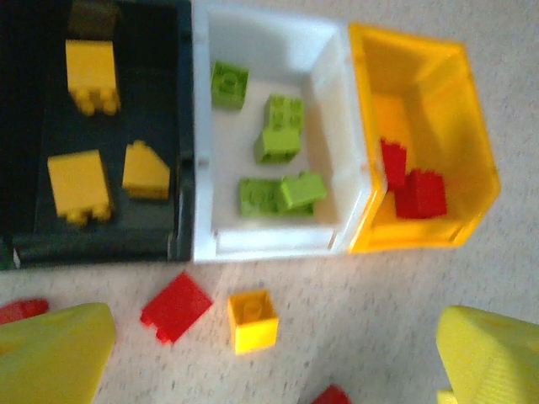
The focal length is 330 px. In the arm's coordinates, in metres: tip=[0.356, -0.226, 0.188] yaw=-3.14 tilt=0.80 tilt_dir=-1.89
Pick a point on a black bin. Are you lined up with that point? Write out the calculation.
Black bin: at (182, 126)
Where the gripper would land if lowered straight down: (209, 305)
Error right in the image ≈ -0.029 m
Error up in the image ≈ 0.107 m
Image right, in the arm's axes = (cos(yaw), sin(yaw)) = (cos(-3.14), sin(-3.14)) = (-1.000, -0.002)
Image up, in the arm's axes = (-sin(yaw), cos(yaw)) = (0.002, -1.000)
Move = error right × image right + error up × image up = -0.029 × (-1.000, -0.002) + 0.107 × (0.002, -1.000) = (0.029, -0.107) m
Target = tip + move = (0.356, -0.226) + (0.029, -0.107) = (0.385, -0.333) m
Length of the move = √(0.029² + (-0.107)²) = 0.111 m
Lined up (within 0.02 m)? 0.111 ≥ 0.02, so no
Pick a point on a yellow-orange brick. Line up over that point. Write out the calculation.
Yellow-orange brick: at (253, 320)
Where the gripper would land if lowered straight down: (209, 305)
Error right in the image ≈ 0.033 m
Error up in the image ≈ -0.010 m
Image right, in the arm's axes = (cos(yaw), sin(yaw)) = (cos(-3.14), sin(-3.14)) = (-1.000, -0.002)
Image up, in the arm's axes = (-sin(yaw), cos(yaw)) = (0.002, -1.000)
Move = error right × image right + error up × image up = 0.033 × (-1.000, -0.002) + (-0.010) × (0.002, -1.000) = (-0.033, 0.010) m
Target = tip + move = (0.356, -0.226) + (-0.033, 0.010) = (0.323, -0.216) m
Length of the move = √((-0.033)² + 0.010²) = 0.034 m
Lined up already (within 0.02 m)? 0.034 ≥ 0.02, so no
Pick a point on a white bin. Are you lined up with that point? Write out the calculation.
White bin: at (330, 93)
Where the gripper would land if lowered straight down: (209, 305)
Error right in the image ≈ 0.084 m
Error up in the image ≈ 0.167 m
Image right, in the arm's axes = (cos(yaw), sin(yaw)) = (cos(-3.14), sin(-3.14)) = (-1.000, -0.002)
Image up, in the arm's axes = (-sin(yaw), cos(yaw)) = (0.002, -1.000)
Move = error right × image right + error up × image up = 0.084 × (-1.000, -0.002) + 0.167 × (0.002, -1.000) = (-0.084, -0.167) m
Target = tip + move = (0.356, -0.226) + (-0.084, -0.167) = (0.272, -0.393) m
Length of the move = √((-0.084)² + (-0.167)²) = 0.187 m
Lined up (within 0.02 m)? 0.187 ≥ 0.02, so no
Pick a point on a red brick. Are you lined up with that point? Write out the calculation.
Red brick: at (175, 307)
Where the gripper would land if lowered straight down: (209, 305)
Error right in the image ≈ -0.022 m
Error up in the image ≈ -0.001 m
Image right, in the arm's axes = (cos(yaw), sin(yaw)) = (cos(-3.14), sin(-3.14)) = (-1.000, -0.002)
Image up, in the arm's axes = (-sin(yaw), cos(yaw)) = (0.002, -1.000)
Move = error right × image right + error up × image up = -0.022 × (-1.000, -0.002) + (-0.001) × (0.002, -1.000) = (0.022, 0.001) m
Target = tip + move = (0.356, -0.226) + (0.022, 0.001) = (0.378, -0.225) m
Length of the move = √(0.022² + 0.001²) = 0.022 m
Lined up (within 0.02 m)? 0.022 ≥ 0.02, so no
